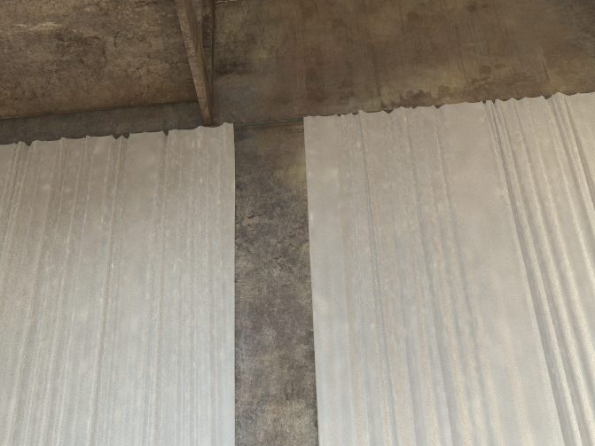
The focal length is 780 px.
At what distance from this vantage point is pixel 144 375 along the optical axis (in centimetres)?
875

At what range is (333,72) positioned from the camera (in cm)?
1174

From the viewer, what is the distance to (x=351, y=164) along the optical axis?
10.4 m

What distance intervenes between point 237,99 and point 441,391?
17.6 ft

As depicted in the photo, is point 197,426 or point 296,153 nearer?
point 197,426

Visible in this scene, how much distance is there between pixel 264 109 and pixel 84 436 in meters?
5.33

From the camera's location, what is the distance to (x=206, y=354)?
889cm

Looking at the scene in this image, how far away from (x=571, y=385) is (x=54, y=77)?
791 cm

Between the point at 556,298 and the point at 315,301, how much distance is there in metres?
2.76

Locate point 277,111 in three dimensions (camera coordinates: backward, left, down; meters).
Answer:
(-11.35, 0.29, -1.59)

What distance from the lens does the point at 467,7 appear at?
12.4 meters

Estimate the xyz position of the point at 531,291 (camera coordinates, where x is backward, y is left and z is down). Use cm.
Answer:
(-916, -273, 80)

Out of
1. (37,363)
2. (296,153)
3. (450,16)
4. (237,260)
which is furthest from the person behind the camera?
(450,16)

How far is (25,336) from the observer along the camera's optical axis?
9.18 metres

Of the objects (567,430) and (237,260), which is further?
(237,260)

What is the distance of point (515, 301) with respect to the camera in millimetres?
9027

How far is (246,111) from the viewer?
11.4m

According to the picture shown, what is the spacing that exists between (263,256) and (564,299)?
11.9 ft

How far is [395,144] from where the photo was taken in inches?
417

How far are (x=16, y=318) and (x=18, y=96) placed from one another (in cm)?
365

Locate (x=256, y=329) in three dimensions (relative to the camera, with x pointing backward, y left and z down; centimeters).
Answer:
(-924, 49, 127)

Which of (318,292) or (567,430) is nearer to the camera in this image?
(567,430)

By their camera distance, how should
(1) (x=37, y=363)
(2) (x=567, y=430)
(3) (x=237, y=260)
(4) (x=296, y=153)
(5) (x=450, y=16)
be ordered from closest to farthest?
1. (2) (x=567, y=430)
2. (1) (x=37, y=363)
3. (3) (x=237, y=260)
4. (4) (x=296, y=153)
5. (5) (x=450, y=16)
